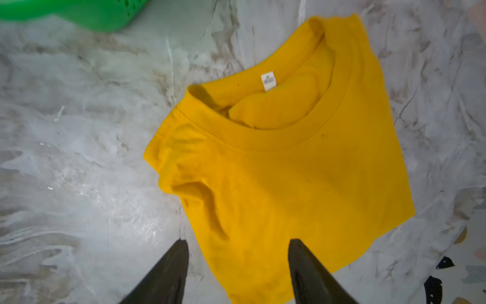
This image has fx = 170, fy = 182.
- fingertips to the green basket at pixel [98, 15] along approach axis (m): 0.08
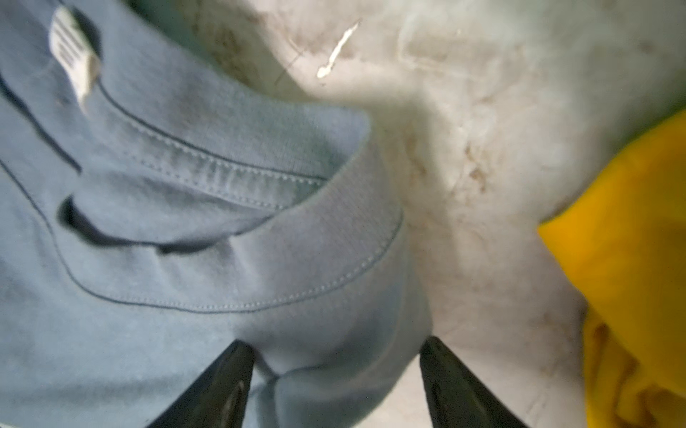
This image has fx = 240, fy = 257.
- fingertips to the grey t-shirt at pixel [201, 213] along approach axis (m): 0.01
